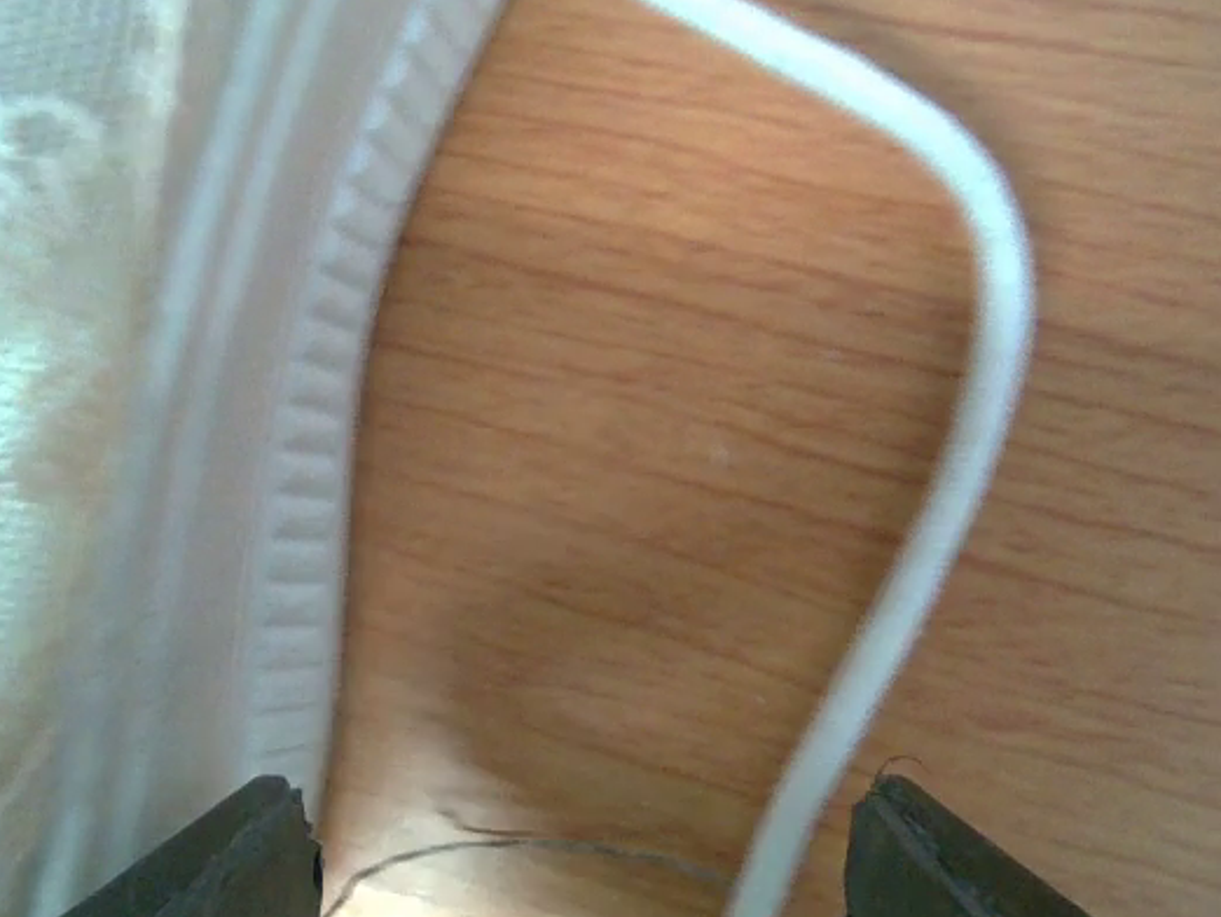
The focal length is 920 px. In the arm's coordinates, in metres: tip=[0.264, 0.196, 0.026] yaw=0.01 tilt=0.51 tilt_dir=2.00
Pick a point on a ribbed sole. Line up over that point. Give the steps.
Ribbed sole: at (321, 433)
Where the gripper would land: (610, 779)
Gap right in the picture ≈ -0.035 m
Gap up in the picture ≈ 0.042 m
Picture right, in the arm's axes = (cos(yaw), sin(yaw)) = (cos(0.01), sin(0.01)) = (1.000, 0.010)
Picture up, in the arm's axes = (-sin(yaw), cos(yaw)) = (-0.010, 1.000)
Move = gap right · picture right + gap up · picture up = -0.035 · (1.000, 0.010) + 0.042 · (-0.010, 1.000) = (-0.035, 0.042) m
Goal = tip + move = (0.264, 0.196) + (-0.035, 0.042) = (0.229, 0.238) m
Distance to move = √((-0.035)² + 0.042²) = 0.055 m
Already lined up (within 0.02 m)? 0.055 ≥ 0.02, so no
